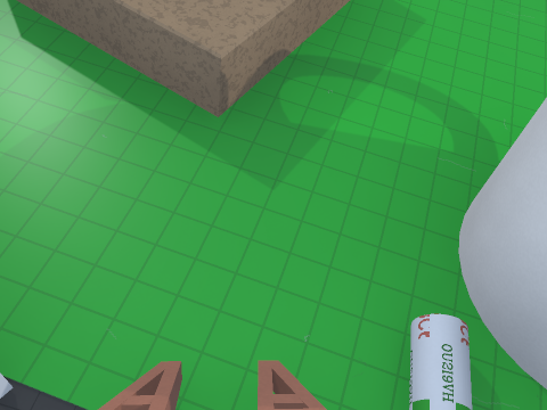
[request] How far off is the spot at (442,181) from whoever took this picture?
Options: 367 millimetres | 1512 millimetres | 180 millimetres | 744 millimetres
[reply] 180 millimetres
[request] How far off is the spot at (409,354) from whoever took this picture?
Options: 203 millimetres | 142 millimetres
[reply] 142 millimetres
[request] How far off is the spot at (207,103) from whoever took this picture?
Options: 93 millimetres | 183 millimetres
[reply] 183 millimetres
[request] How far off is the spot at (71,16) from whoever took this picture?
Options: 195 millimetres | 44 millimetres | 93 millimetres | 411 millimetres
[reply] 195 millimetres
[request] How far off is the spot at (303,333) from whoever took this picture?
Options: 414 millimetres | 242 millimetres | 708 millimetres | 142 millimetres
[reply] 142 millimetres
[request] How far off is the spot at (452,32) from whoever took this picture?
Options: 234 millimetres | 117 millimetres
[reply] 234 millimetres
[request] What distance separates the spot at (204,341) from the camera?
Options: 260 millimetres | 137 millimetres
[reply] 137 millimetres
[request] How far apart, point to point, are the spot at (409,354) and the spot at (71,16)?
Options: 281 millimetres | 166 millimetres
[reply] 166 millimetres
